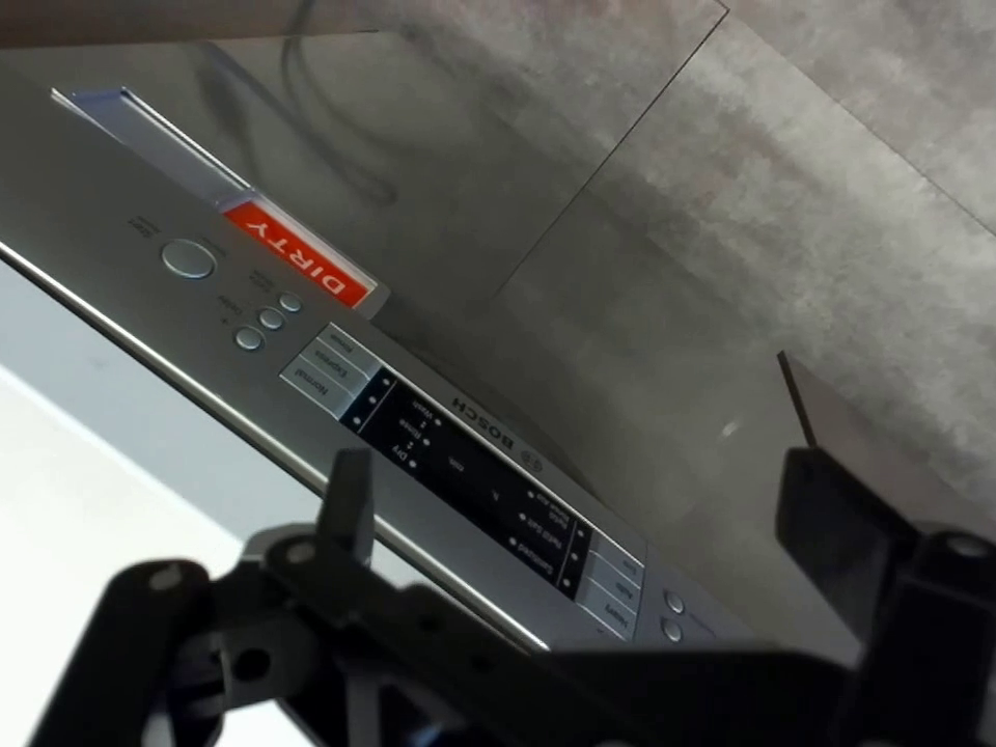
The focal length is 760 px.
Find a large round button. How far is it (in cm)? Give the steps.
Position in the image: (188, 258)
Edge pixels: (163, 247), (213, 272)
Apparent size = √((213 − 163)² + (272 − 247)²) = 56 px
Actual size ≈ 2.2 cm
Depth = focal length × actual size ÷ apparent size = 760 × 2.2 ÷ 56 = 29.9 cm
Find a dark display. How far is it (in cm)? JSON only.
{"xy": [463, 477], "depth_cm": 31.5}
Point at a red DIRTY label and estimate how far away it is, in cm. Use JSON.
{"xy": [299, 253], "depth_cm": 37.7}
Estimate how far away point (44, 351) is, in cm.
24.7
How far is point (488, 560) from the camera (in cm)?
29.4
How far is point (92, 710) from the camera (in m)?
0.08
